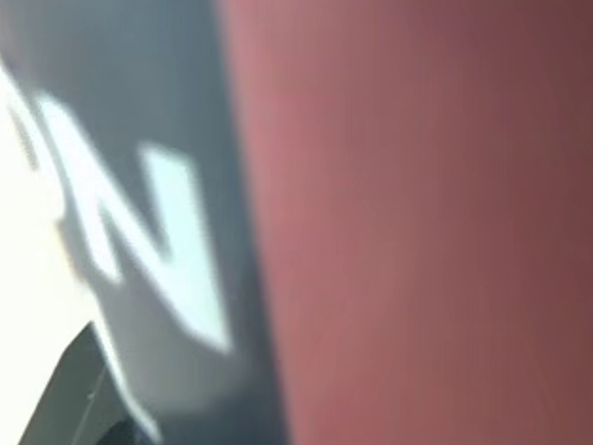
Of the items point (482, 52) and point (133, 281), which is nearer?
point (482, 52)

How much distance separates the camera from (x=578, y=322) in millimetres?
47

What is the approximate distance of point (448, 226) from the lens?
0.150ft

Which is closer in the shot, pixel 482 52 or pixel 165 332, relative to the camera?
pixel 482 52

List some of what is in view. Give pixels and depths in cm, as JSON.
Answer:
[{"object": "tube", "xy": [590, 150], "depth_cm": 4.2}]

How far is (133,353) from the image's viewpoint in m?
0.067

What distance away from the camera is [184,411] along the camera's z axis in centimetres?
6.5

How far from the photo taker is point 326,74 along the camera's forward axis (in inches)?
1.74

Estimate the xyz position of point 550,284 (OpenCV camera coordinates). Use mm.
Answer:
(16, 4, 46)

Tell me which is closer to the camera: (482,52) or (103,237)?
(482,52)

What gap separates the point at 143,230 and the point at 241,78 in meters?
0.016

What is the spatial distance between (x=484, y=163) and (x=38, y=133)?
0.037 metres

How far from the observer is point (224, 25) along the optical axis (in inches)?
1.79

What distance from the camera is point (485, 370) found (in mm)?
50

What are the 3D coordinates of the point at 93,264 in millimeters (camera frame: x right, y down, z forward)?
(-17, 3, 66)

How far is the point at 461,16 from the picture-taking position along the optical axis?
41 millimetres

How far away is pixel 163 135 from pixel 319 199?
0.039 feet
